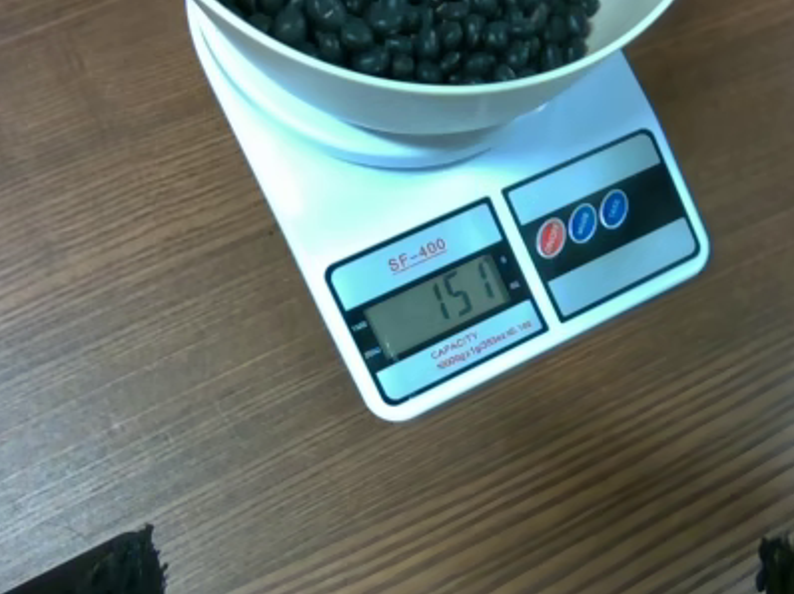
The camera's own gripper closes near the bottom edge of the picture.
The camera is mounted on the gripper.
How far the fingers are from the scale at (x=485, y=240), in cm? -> Around 17 cm to the scale at (x=485, y=240).
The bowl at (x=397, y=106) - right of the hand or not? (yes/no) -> No.
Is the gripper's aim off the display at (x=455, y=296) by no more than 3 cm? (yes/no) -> Yes.
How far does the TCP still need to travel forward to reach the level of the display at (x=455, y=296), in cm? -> Looks like 15 cm.
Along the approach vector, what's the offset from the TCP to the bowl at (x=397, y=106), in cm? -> It's 11 cm.
